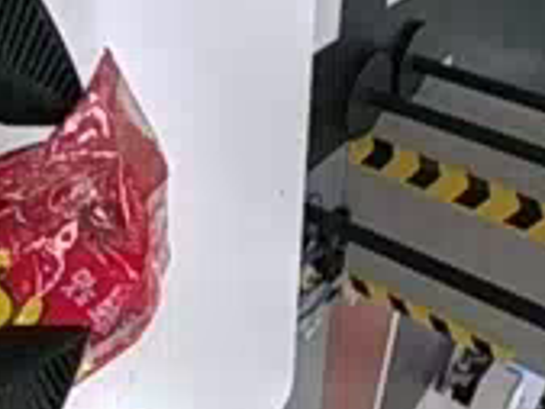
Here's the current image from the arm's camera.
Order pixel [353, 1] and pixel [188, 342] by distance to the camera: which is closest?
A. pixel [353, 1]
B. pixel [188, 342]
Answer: B.
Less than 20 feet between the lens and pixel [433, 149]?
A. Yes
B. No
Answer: A.
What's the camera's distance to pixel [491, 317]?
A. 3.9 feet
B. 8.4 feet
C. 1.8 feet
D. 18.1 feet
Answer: B.
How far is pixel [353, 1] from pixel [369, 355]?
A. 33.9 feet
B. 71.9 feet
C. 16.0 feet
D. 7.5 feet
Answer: D.
